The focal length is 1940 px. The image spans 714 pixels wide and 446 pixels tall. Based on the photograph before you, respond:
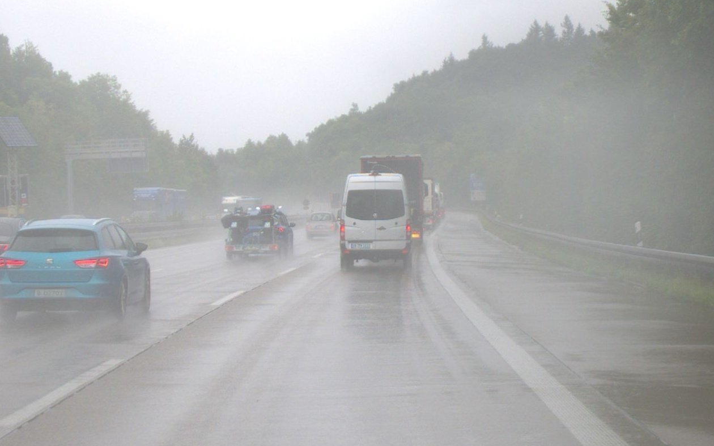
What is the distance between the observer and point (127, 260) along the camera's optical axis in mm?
24920

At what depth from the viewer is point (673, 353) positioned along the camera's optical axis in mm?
23307

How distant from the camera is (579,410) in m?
14.6

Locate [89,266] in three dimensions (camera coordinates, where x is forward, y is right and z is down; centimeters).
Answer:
(2474, -341, 55)

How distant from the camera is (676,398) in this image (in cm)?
2333

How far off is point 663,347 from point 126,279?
6.97m

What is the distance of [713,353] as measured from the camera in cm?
2316

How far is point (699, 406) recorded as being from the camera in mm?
23246

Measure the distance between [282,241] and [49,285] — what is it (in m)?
37.6

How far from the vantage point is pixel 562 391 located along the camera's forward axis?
16.1m

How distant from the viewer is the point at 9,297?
2469 cm

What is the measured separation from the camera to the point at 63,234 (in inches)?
975

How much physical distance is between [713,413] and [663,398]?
611 millimetres

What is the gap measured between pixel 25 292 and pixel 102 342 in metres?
1.18

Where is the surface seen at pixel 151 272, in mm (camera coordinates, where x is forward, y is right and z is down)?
(24840, -2632, 632)

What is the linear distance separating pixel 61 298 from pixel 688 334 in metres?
7.84

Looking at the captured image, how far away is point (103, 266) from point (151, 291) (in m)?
0.72

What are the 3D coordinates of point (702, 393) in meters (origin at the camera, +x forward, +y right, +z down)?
(23.34, 4.14, 2.03)
